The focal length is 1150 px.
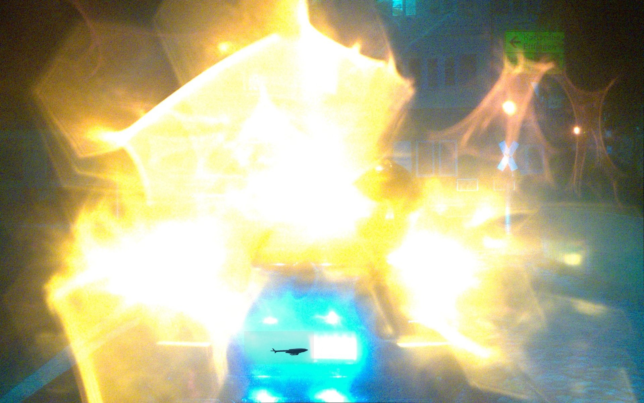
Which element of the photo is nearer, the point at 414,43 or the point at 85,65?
the point at 414,43

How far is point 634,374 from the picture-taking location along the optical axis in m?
7.92

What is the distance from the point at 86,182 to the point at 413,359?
47.0 metres

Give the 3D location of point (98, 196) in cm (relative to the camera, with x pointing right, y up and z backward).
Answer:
(-962, 5, -4991)

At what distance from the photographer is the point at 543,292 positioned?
43.9 feet

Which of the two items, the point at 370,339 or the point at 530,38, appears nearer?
the point at 370,339

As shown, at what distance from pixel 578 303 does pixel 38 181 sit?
4248 cm

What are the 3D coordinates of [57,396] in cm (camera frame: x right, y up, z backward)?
(-182, -137, -797)

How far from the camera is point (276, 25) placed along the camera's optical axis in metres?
51.1

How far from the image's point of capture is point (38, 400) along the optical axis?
7928 millimetres

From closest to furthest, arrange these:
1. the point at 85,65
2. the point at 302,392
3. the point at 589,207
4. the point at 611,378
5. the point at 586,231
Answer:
the point at 302,392, the point at 611,378, the point at 586,231, the point at 589,207, the point at 85,65

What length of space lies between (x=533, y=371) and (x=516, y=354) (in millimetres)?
766

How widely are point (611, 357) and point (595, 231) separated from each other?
6.01 metres

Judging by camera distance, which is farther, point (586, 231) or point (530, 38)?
point (530, 38)

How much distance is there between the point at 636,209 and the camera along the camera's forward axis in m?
13.9

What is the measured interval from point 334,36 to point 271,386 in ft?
150

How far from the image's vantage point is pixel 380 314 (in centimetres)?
567

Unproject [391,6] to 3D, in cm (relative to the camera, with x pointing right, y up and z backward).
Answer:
(314, 825, -5011)

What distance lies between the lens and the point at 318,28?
166 ft

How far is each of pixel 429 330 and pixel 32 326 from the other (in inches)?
270

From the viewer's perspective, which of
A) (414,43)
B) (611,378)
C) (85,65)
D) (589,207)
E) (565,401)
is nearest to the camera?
(565,401)

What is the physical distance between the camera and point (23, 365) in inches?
351

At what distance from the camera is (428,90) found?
4978cm
